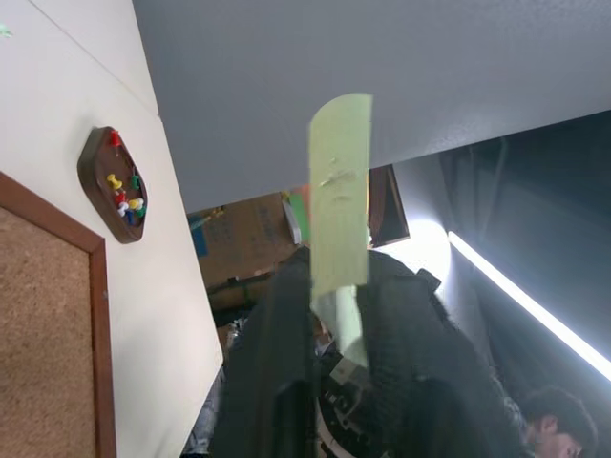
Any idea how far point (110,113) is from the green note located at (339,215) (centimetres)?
approx. 39.4 centimeters
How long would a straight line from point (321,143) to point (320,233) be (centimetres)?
approx. 2.2 centimeters
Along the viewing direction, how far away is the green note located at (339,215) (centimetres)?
approx. 7.8 centimeters
